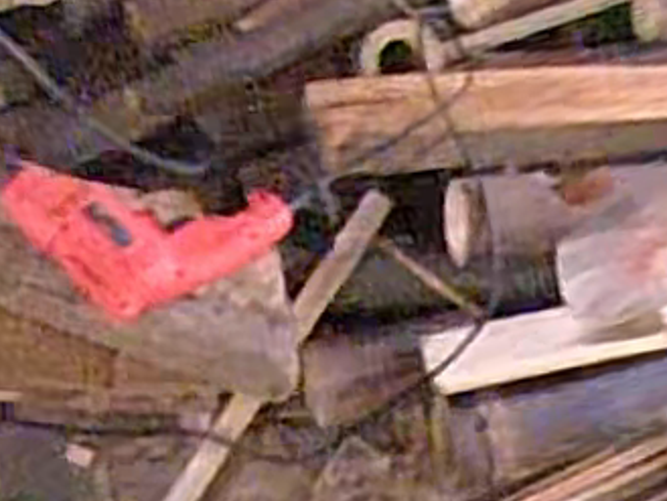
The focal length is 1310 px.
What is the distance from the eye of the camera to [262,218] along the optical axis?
3.645ft

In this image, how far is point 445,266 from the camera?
1198mm

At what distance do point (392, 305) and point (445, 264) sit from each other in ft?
0.200

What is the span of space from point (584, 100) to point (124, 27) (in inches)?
17.93

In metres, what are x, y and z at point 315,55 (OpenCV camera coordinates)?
(-0.018, -0.189, 1.284)

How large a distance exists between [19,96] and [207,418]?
1.400ft

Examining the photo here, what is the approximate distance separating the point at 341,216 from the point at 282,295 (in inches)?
3.97

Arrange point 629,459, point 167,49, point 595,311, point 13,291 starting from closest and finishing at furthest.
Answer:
point 595,311 < point 13,291 < point 629,459 < point 167,49

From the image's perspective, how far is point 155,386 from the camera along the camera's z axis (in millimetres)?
1098

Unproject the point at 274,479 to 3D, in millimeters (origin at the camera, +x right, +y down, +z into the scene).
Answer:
(-52, 203, 1159)

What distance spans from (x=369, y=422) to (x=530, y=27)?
44.8cm

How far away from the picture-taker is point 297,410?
114.7cm

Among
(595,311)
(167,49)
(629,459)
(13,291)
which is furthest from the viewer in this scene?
(167,49)

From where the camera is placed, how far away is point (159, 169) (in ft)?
3.971

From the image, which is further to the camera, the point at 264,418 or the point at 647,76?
the point at 647,76

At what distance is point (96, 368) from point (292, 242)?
200 mm

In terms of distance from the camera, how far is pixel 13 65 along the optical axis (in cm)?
132.7

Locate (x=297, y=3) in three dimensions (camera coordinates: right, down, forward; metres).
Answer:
(-0.036, -0.244, 1.303)

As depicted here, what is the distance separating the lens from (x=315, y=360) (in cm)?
116.6

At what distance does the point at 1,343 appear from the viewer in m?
1.086

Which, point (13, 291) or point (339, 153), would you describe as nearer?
point (13, 291)

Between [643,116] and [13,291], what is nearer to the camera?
[13,291]

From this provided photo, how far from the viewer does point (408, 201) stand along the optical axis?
1178 millimetres
